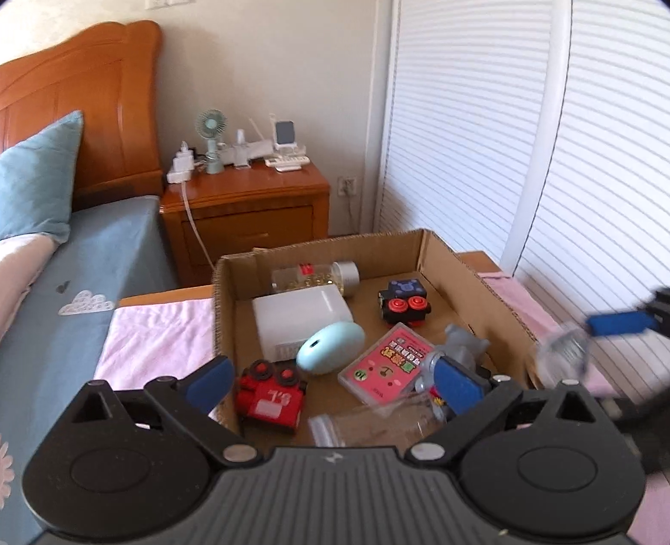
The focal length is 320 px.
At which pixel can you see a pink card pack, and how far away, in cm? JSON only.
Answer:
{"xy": [387, 364], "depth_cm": 26.6}

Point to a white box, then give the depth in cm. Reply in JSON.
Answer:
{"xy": [301, 315], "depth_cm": 27.8}

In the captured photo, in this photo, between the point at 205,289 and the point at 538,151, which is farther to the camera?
the point at 538,151

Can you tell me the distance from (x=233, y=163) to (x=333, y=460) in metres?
1.07

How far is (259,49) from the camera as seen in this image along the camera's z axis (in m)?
0.90

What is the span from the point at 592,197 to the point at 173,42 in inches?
49.05

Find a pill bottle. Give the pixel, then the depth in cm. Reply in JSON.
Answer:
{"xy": [316, 274], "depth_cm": 32.9}

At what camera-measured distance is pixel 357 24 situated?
0.93 m

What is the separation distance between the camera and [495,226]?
71.5cm

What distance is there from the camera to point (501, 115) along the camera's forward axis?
0.60 m

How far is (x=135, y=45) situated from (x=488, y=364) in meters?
1.17

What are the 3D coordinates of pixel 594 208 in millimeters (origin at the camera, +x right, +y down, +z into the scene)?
(451, -115, 409)

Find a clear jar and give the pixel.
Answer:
[376,424]

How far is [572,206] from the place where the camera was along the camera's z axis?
0.46 meters

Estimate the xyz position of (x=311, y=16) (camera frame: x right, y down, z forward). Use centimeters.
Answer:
(-8.1, -92.6, 87.7)

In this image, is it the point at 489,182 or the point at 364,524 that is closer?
the point at 364,524

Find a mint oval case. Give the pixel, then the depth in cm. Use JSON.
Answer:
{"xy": [331, 348], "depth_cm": 23.9}

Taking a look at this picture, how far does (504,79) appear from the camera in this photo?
55.6 cm

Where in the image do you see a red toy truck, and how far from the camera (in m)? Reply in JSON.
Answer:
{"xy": [269, 396], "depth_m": 0.231}

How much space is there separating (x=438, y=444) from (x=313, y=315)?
22.1 cm

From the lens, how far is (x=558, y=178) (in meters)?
0.48

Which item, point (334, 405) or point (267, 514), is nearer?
point (267, 514)

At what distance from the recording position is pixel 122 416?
0.204 feet
